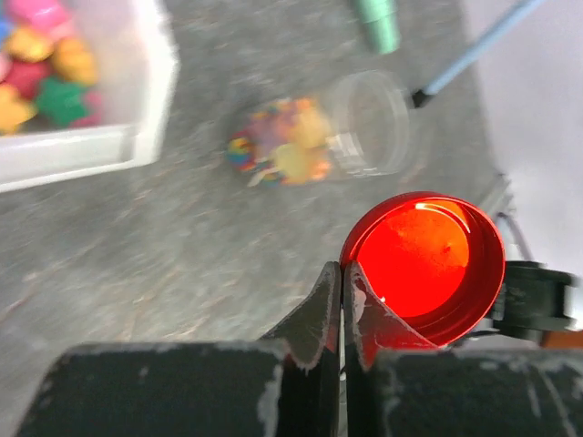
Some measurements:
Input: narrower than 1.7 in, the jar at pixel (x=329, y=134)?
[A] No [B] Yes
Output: A
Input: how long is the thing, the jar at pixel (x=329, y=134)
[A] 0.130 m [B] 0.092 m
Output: A
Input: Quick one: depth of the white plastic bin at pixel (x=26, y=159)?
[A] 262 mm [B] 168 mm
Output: B
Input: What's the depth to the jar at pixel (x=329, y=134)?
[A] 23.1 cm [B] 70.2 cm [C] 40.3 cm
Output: A
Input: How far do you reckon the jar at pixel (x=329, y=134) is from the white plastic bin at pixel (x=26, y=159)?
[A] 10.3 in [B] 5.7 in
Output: B
